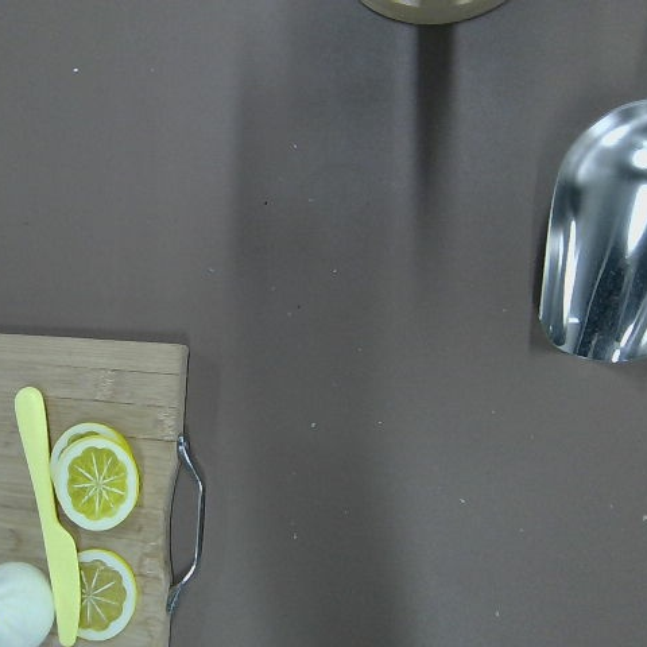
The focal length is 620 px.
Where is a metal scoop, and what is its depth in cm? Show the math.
Pixel: (608, 290)
Edges: (607, 115), (607, 360)
Size in pixels = 360 − 115 = 245 px
Real size ≈ 14.2 cm
Depth = focal length × real size ÷ size in pixels = 620 × 14.2 ÷ 245 = 35.9 cm
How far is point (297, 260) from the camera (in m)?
0.424
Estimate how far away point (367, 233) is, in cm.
41.5
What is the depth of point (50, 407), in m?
0.436
